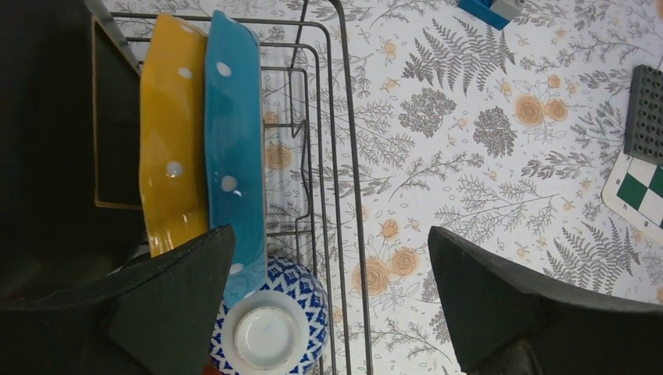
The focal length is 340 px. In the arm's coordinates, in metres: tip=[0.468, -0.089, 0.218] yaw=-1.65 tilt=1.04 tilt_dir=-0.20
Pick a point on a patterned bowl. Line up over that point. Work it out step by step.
Patterned bowl: pixel (270, 332)
Going straight down, the gripper lands at: (291, 239)
Error right in the image: about -0.020 m
Error up in the image: about -0.073 m
Image right, in the arm's axes = (cos(yaw), sin(yaw)) = (cos(-1.65), sin(-1.65)) = (-0.079, -0.997)
Image up, in the arm's axes = (-sin(yaw), cos(yaw)) = (0.997, -0.079)
Move = error right * image right + error up * image up = -0.020 * (-0.079, -0.997) + (-0.073) * (0.997, -0.079) = (-0.071, 0.026) m
New position = tip + move = (0.468, -0.089) + (-0.071, 0.026) = (0.397, -0.063) m
Distance to move = sqrt((-0.071)^2 + 0.026^2) = 0.076 m
Lined up already (within 0.02 m)? 0.076 >= 0.02, so no
